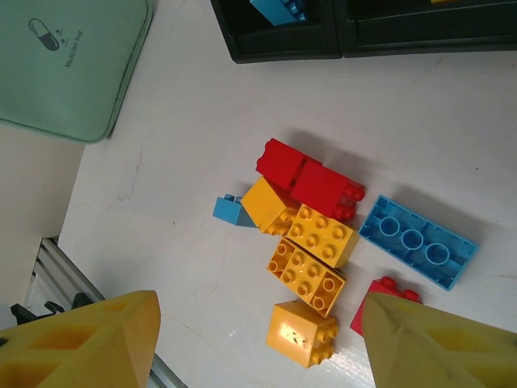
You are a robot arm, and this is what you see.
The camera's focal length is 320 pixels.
With respect to the picture, does the yellow brick at (320, 234) head down or up to reach the red lego at (280, 163)?
up
Would the gripper fingertips overshoot the red lego at (280, 163) given a forward move of 14 inches? Yes or no?
yes
Lateral avoidance of the red lego at (280, 163): which direction should the gripper move?
left
From the camera's view, is the yellow brick at (320, 234) positioned to the right of the gripper? Yes or no?
yes
